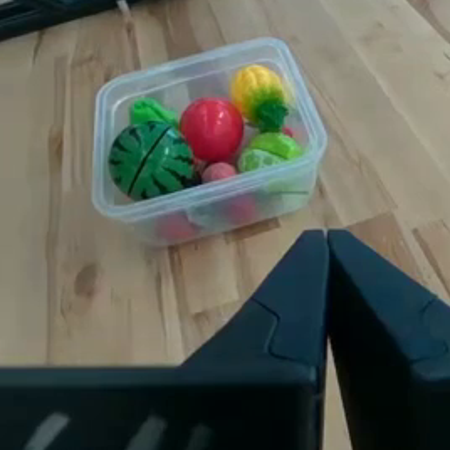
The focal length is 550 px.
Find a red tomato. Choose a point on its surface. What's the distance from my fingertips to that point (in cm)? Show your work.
Where the fingertips would meet: at (328, 250), depth ≈ 10.9 cm
Red tomato: at (210, 123), depth ≈ 43.5 cm
Forward = object depth - fingertip depth = 43.5 - 10.9 = 32.6 cm
Right of the fingertips ≈ -6.3 cm
Down from the fingertips ≈ -4.6 cm
Straight-line distance = √(forward² + right² + down²) = √(32.6² + (-6.3)² + (-4.6)²) = 33.5 cm
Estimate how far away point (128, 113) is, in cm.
47.4
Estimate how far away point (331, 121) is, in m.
0.49
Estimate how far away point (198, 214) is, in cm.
39.4
